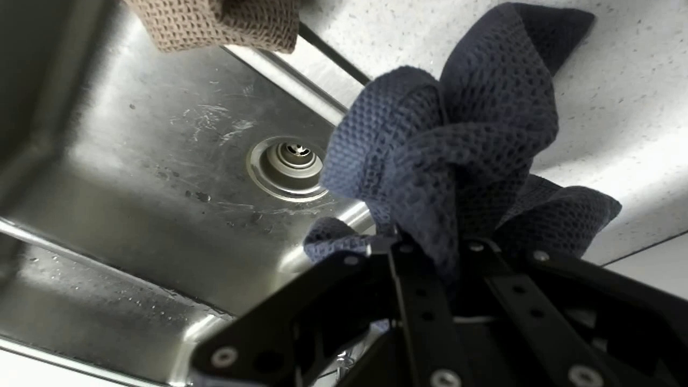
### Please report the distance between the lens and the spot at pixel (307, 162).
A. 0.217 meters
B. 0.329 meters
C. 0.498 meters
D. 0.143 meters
C.

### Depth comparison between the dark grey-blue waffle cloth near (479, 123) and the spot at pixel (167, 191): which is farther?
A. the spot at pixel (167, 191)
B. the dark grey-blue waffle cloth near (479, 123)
A.

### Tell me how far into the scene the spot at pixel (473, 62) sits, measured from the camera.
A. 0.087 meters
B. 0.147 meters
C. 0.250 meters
B.

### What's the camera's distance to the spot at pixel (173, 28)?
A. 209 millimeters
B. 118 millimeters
A.

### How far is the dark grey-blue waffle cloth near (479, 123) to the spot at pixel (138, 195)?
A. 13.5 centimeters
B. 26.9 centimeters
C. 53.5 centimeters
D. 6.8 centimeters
C.

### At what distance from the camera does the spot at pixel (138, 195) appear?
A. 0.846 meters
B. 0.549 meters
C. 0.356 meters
B.

